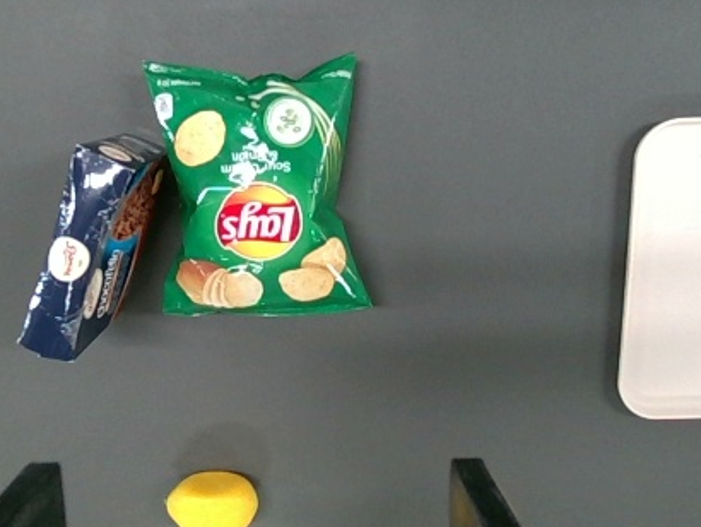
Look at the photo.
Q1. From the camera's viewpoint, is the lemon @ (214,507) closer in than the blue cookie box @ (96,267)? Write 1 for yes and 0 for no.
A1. 0

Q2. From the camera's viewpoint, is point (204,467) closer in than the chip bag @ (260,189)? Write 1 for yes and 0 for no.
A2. 0

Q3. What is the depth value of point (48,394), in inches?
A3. 22.5 inches

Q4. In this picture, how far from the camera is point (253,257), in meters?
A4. 0.495 meters

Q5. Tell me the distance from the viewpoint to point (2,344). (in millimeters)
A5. 556 millimeters

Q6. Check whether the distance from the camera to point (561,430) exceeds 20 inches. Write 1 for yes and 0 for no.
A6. 1

